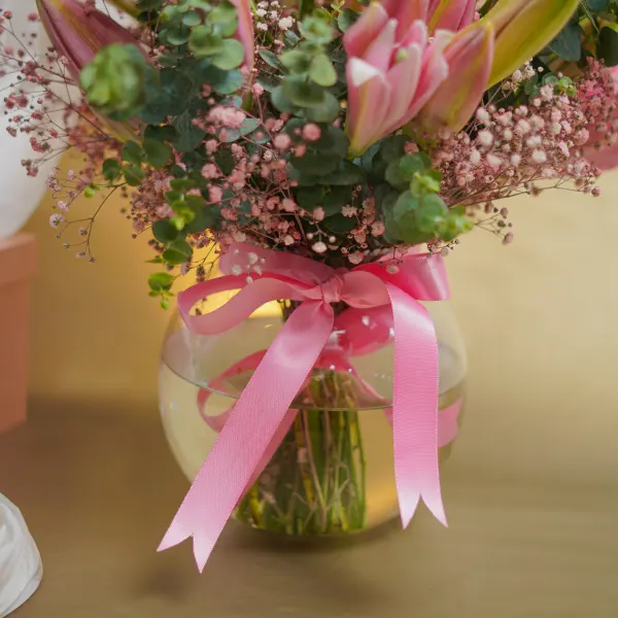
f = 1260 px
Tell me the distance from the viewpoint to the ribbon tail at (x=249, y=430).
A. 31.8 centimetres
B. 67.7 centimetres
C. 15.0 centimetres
B
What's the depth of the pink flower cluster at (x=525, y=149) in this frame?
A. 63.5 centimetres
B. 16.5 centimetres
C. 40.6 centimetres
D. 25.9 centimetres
A
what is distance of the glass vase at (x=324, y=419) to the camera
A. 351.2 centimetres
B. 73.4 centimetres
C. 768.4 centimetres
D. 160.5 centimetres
B
